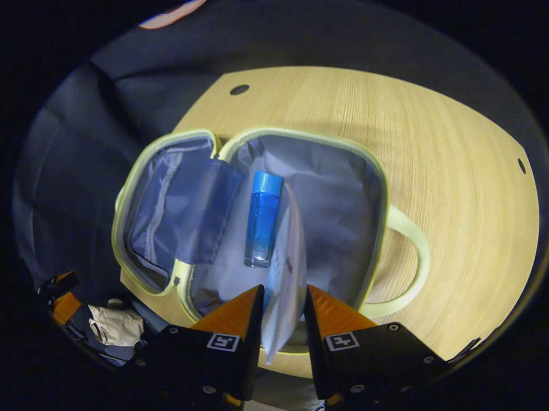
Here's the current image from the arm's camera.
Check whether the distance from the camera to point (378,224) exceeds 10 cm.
yes
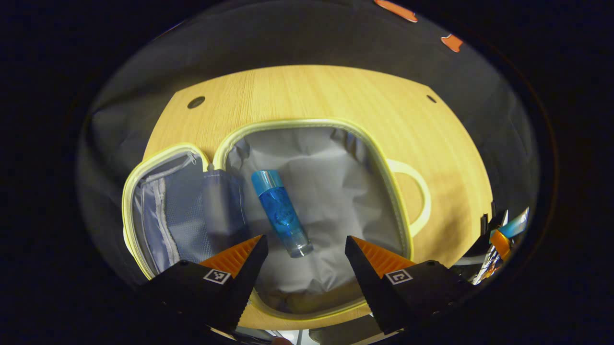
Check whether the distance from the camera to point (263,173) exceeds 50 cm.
no
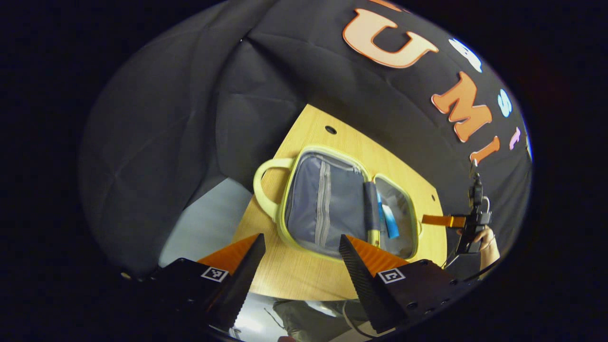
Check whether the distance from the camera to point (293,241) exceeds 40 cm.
no
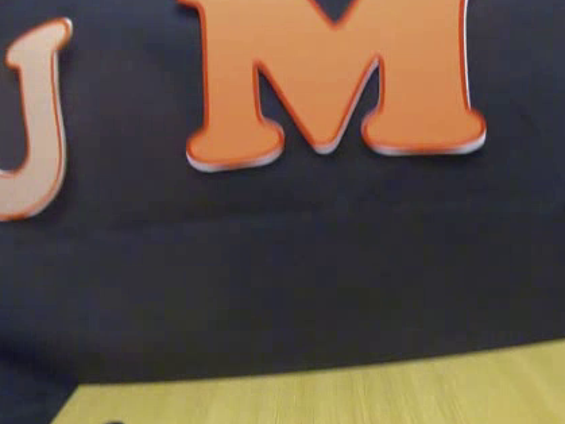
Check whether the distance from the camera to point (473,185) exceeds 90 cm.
no
